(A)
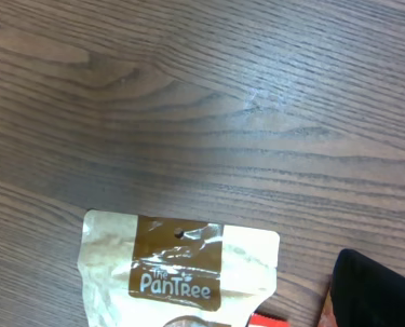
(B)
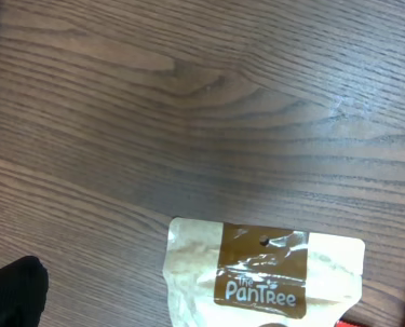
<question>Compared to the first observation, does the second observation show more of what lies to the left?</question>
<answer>yes</answer>
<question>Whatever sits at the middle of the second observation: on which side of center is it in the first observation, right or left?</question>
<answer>left</answer>
